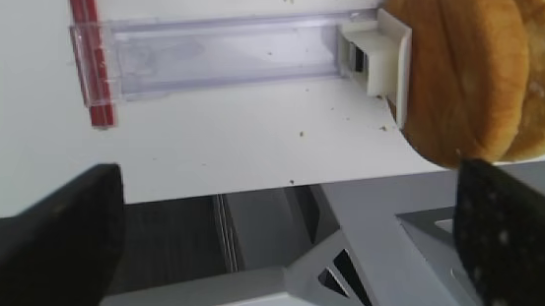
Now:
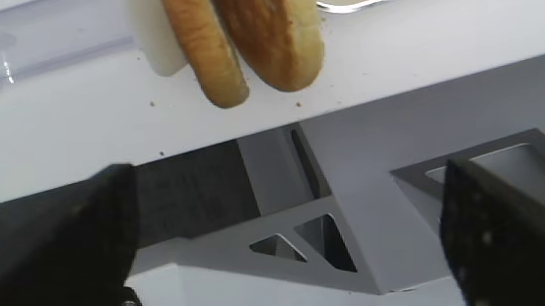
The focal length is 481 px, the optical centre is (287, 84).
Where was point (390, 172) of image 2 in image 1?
[397, 216]
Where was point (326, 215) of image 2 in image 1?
[343, 251]
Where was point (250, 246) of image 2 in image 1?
[318, 278]
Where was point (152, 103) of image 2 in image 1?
[301, 134]
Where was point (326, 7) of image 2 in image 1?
hidden
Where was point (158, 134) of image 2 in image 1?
[296, 163]
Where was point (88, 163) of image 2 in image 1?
[220, 180]
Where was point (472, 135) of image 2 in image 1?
hidden
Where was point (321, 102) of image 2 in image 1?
hidden
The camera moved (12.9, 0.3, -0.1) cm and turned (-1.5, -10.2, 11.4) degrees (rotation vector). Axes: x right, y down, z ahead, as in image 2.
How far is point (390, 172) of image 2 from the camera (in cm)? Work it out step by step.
In image 1: (397, 216)
Lens distortion: small
Without the rotation = (397, 216) rotated by (1.5, 10.2, -11.4) degrees = (515, 176)
Disparity in x = 515 - 390 = 125 px
Pixels from centre = 515 - 287 = 228 px
Depth = (focal length * move right - pixels from centre * move ahead) / disparity = (481 * 12.9 - 228 * (-0.1)) / 125 = (6204.9 - (-22.8)) / 125 = 6227.7 / 125 = 49.8 cm
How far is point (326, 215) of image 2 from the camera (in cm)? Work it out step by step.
In image 1: (343, 251)
Lens distortion: small
Without the rotation = (343, 251) rotated by (1.5, 10.2, -11.4) degrees = (464, 221)
Disparity in x = 464 - 326 = 138 px
Pixels from centre = 464 - 287 = 177 px
Depth = (focal length * move right - pixels from centre * move ahead) / disparity = (481 * 12.9 - 177 * (-0.1)) / 138 = (6204.9 - (-17.7)) / 138 = 6222.6 / 138 = 45.1 cm
